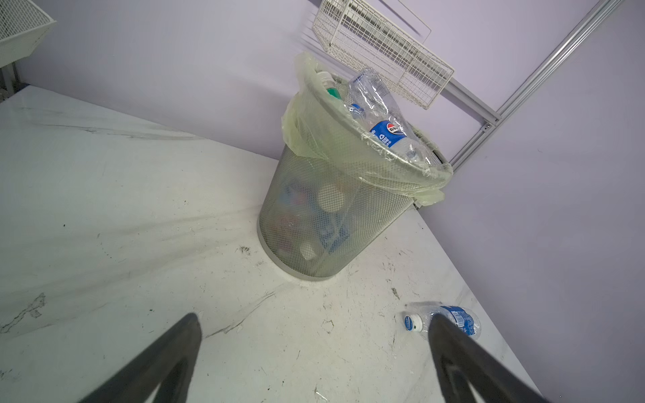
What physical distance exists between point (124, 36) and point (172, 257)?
42.3 cm

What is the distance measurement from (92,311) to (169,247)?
0.109m

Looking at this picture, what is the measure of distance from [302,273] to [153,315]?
0.734 feet

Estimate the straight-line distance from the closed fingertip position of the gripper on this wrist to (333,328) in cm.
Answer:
34.1

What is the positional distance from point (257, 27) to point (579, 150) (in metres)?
0.865

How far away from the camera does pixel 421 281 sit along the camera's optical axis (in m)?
0.610

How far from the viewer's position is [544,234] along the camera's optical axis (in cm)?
63.6

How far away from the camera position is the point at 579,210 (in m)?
0.585

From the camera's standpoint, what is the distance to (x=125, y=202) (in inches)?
14.60

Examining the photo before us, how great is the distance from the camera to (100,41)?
0.440 meters

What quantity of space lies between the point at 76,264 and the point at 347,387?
0.400 m

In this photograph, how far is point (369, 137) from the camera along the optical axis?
0.248 meters

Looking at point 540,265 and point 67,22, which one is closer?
point 67,22

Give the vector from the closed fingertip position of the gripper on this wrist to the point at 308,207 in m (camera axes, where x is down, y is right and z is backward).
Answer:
(-0.037, -0.014, -0.252)

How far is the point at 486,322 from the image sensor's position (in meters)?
0.624

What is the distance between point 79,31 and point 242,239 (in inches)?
18.76

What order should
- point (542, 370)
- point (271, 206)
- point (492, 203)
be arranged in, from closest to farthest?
point (271, 206), point (542, 370), point (492, 203)

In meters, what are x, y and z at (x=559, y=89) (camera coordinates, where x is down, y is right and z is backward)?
(-0.298, 0.706, -0.661)

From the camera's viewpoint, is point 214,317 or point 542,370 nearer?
point 214,317

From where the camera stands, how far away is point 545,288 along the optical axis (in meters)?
0.616

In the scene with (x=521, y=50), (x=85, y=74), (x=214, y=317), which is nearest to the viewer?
(x=214, y=317)

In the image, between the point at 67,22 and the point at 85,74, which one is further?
the point at 85,74

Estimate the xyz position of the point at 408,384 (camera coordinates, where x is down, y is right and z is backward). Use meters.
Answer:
(0.301, 0.157, -0.390)

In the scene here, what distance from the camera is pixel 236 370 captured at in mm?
291

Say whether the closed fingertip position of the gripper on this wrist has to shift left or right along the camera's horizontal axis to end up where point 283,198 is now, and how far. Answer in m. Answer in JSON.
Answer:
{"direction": "left", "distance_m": 0.056}

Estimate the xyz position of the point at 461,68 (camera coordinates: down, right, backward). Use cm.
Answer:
(-34.2, 40.4, -63.5)

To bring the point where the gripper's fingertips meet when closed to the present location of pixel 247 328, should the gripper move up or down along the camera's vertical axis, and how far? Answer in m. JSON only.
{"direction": "down", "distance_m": 0.127}
